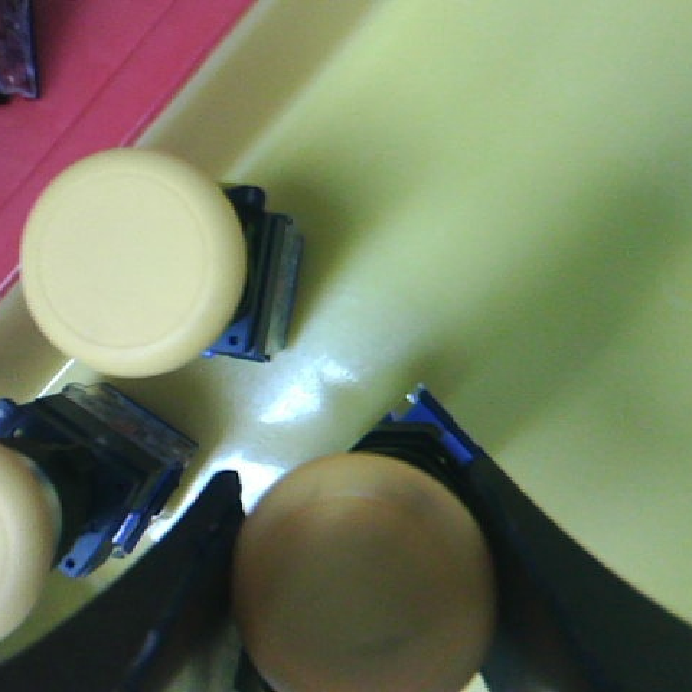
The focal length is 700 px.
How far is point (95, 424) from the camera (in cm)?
16.3
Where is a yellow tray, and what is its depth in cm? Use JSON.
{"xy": [583, 215], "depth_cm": 18.1}
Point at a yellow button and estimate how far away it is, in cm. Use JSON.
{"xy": [364, 577], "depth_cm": 8.9}
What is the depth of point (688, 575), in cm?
17.7
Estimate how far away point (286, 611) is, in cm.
8.9
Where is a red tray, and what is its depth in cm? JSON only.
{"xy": [65, 103], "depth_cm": 19.6}
